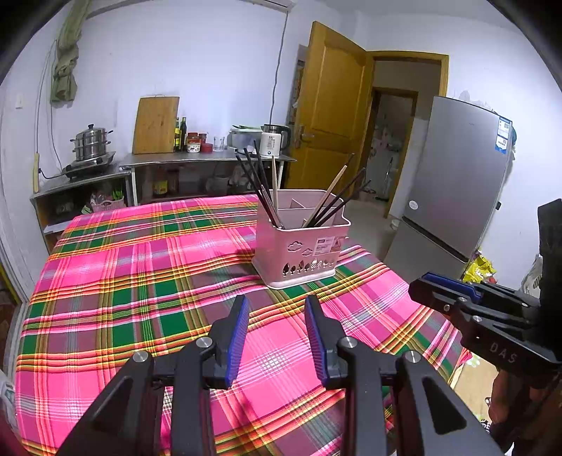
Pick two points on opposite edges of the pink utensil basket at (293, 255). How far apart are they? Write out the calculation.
True size ≈ 18.0 cm
Edges: (296, 285), (307, 190)
Size in the image = √((307 - 296)² + (285 - 190)²) = 96 px
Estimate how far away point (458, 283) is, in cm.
13.3
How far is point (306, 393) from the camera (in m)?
0.207
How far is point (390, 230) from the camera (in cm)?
258.0
